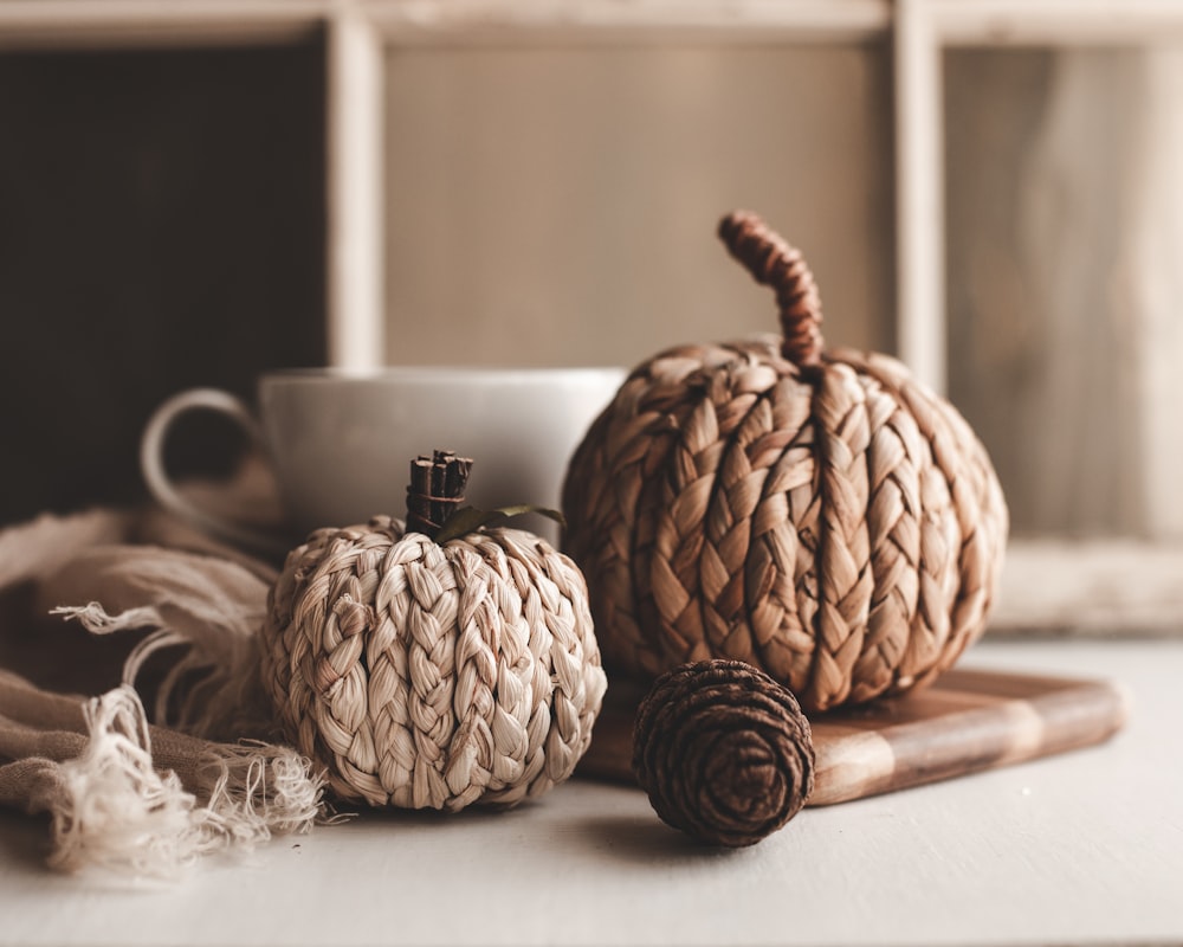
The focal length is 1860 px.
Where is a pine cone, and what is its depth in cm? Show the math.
Location: (723, 752)
Edges: (661, 676), (780, 825)
Size in the image = sqrt((780 - 661)**2 + (825 - 676)**2) = 191 px
Physical size ~ 5.0 cm
Depth = focal length * physical size / size in the image = 1860 * 5.0 / 191 = 48.7 cm
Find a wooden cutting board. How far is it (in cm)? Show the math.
Location: (913, 730)
Edges: (587, 754), (1122, 716)
Size in the image = sqrt((1122 - 587)**2 + (754 - 716)**2) = 536 px
Physical size ~ 16.6 cm
Depth = focal length * physical size / size in the image = 1860 * 16.6 / 536 = 57.6 cm
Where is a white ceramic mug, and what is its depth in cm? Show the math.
Location: (388, 431)
Edges: (143, 463), (598, 413)
Size in the image = sqrt((598 - 143)**2 + (463 - 413)**2) = 458 px
Physical size ~ 15.9 cm
Depth = focal length * physical size / size in the image = 1860 * 15.9 / 458 = 64.6 cm
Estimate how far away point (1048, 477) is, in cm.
81.1
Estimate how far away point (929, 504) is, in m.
0.568
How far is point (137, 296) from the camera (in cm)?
84.0
